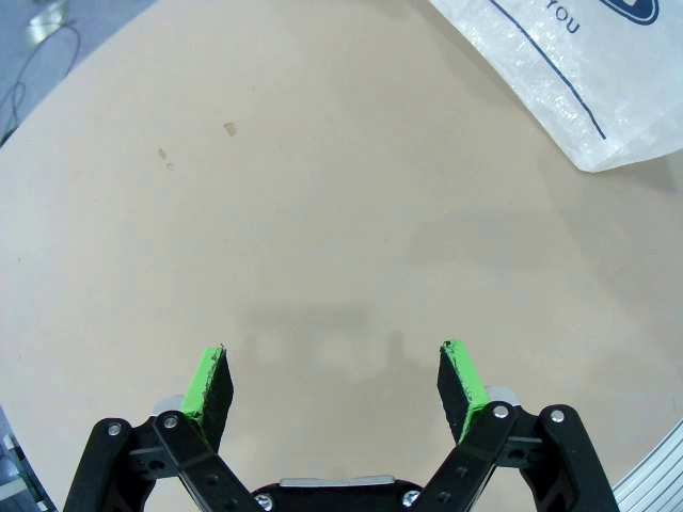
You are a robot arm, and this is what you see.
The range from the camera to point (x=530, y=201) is 24.0 cm.
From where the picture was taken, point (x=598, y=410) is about 22.4 cm away.
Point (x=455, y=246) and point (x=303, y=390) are 13.6 cm apart.
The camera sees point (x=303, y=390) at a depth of 24.4 cm.
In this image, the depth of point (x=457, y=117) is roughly 25.0 cm.
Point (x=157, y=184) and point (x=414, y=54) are 21.7 cm apart.
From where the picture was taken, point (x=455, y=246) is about 24.3 cm away.
